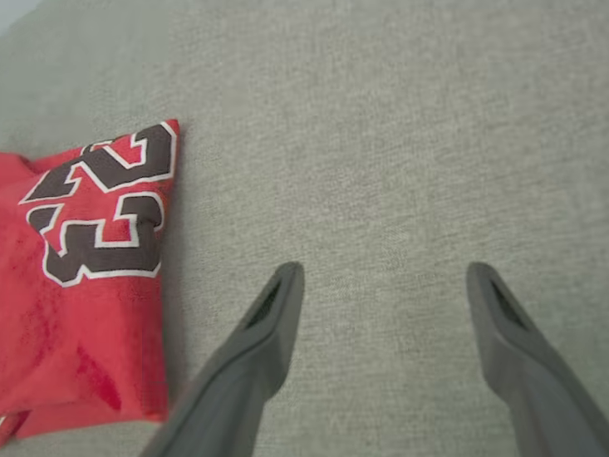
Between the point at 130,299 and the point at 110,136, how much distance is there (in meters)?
0.12

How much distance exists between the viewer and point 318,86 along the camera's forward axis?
19.6 cm

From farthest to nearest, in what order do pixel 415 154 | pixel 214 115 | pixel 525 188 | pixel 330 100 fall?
1. pixel 214 115
2. pixel 330 100
3. pixel 415 154
4. pixel 525 188

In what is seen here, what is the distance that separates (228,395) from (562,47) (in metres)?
0.17

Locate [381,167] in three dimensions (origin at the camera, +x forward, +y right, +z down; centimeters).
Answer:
(16.8, 3.2, -2.6)

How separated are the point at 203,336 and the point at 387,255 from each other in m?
0.10

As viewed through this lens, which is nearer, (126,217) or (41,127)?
(126,217)

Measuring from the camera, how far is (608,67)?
0.435 feet

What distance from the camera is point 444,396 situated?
13.6 centimetres

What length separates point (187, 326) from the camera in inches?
7.90

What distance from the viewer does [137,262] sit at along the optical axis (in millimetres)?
196

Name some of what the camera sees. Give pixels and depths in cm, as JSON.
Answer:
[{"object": "garment", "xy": [33, 288], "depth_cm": 22.0}]

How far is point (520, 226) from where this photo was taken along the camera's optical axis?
0.442 feet

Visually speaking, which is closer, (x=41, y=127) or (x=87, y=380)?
(x=87, y=380)

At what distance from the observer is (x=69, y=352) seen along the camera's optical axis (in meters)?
0.20

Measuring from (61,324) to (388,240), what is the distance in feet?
0.53

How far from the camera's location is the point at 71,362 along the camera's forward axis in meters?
0.20

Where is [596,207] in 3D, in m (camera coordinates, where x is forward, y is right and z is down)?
(0.124, 0.099, -0.008)
